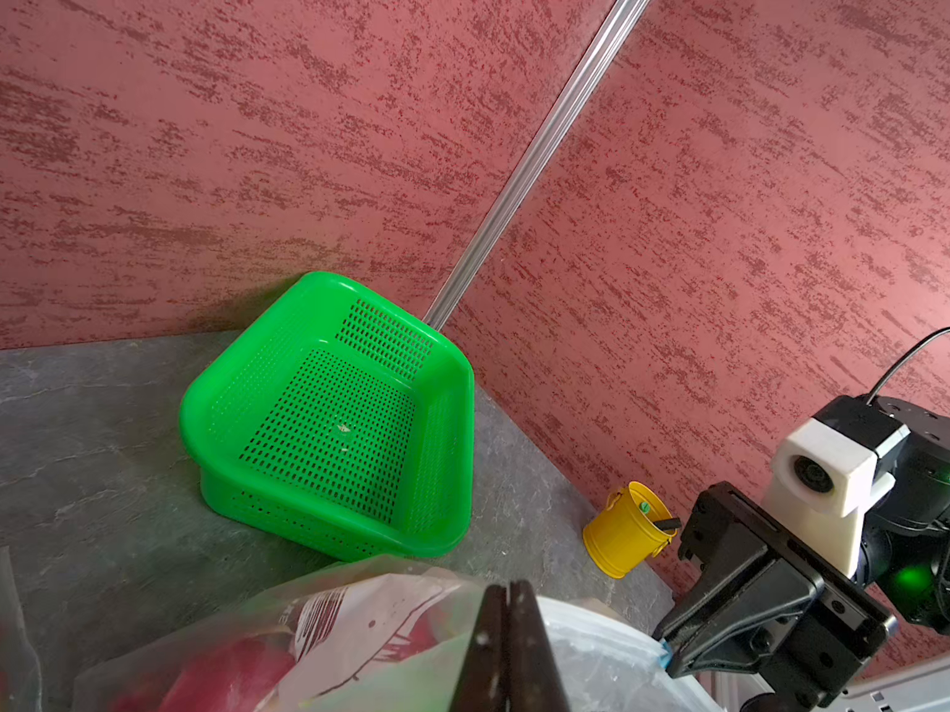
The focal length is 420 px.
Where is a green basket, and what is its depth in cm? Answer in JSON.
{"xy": [329, 415], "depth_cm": 52.9}
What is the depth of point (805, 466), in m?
0.208
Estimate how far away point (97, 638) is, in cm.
27.4
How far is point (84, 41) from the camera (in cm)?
28.1
